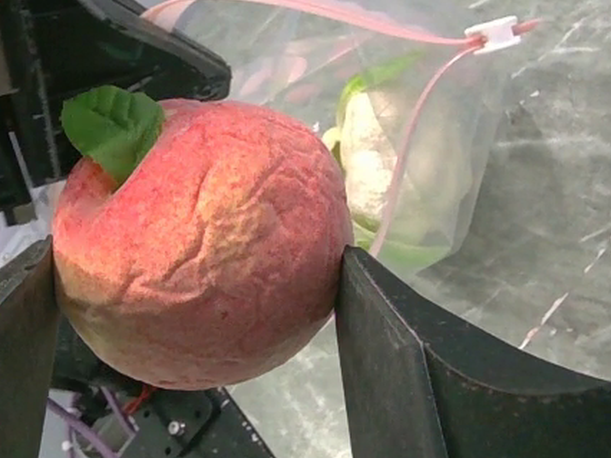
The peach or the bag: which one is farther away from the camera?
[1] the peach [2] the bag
2
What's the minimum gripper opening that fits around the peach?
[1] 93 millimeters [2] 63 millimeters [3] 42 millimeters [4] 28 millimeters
2
